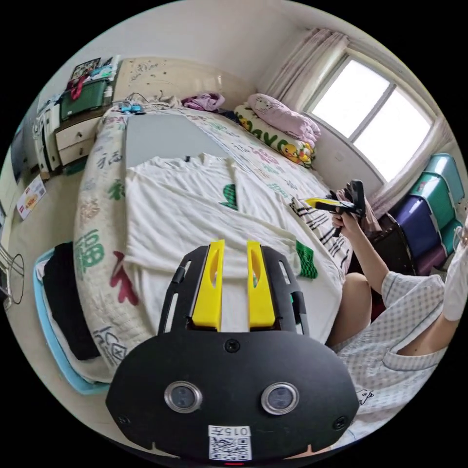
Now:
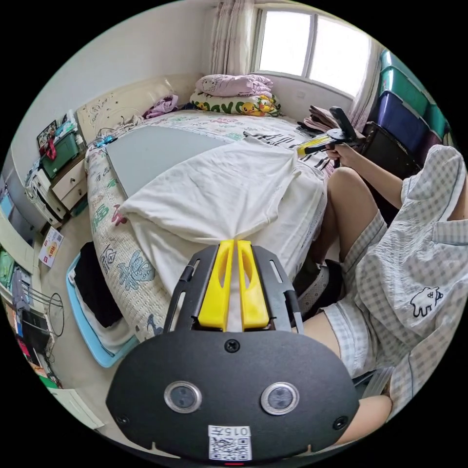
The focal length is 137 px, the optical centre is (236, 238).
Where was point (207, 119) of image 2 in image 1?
[248, 144]
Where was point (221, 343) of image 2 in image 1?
on the gripper
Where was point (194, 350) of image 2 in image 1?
on the gripper
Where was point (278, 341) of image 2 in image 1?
on the gripper
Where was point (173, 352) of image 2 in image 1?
on the gripper
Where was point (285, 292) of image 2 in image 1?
on the gripper
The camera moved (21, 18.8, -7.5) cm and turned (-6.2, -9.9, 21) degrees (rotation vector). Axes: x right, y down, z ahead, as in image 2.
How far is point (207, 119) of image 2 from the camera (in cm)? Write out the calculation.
In image 1: (248, 144)
Lens distortion: too large to triangulate
Estimated depth ≈ 86.8 cm
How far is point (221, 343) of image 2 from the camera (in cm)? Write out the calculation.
In image 1: it moves with the camera, so can't triangulate
Estimated depth ≈ 4.6 cm
